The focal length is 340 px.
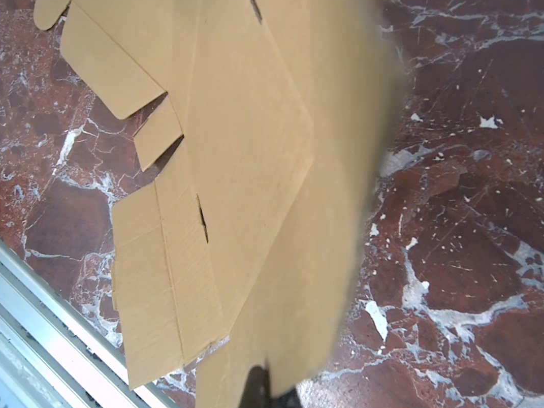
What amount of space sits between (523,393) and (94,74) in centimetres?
42.4

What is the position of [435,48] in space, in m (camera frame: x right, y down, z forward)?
(0.127, -0.114, 0.263)

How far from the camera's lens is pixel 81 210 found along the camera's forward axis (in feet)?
1.063

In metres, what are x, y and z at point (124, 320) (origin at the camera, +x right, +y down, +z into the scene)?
(-0.116, 0.085, 0.272)

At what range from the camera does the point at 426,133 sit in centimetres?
26.3

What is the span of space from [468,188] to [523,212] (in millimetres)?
39

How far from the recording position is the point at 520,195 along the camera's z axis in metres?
0.249

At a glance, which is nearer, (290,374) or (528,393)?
(290,374)

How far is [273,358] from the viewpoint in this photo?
4.01 inches

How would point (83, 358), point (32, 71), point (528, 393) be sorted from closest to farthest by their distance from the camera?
point (528, 393), point (83, 358), point (32, 71)

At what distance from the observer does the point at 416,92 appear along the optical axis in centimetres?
26.5

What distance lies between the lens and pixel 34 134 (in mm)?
339

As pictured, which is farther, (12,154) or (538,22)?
(12,154)

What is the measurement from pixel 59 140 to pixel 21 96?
0.223 ft

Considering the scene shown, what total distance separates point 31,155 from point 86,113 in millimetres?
73

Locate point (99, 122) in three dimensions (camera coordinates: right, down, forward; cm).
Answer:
(-16.6, -7.4, 32.3)

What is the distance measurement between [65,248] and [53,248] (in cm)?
1.4

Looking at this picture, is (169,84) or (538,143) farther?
(169,84)

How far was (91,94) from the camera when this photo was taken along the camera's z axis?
326mm

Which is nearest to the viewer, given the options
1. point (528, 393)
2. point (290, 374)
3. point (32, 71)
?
point (290, 374)

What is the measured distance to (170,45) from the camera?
269 millimetres

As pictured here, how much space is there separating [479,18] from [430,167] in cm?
11.3

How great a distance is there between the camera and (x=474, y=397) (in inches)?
9.86
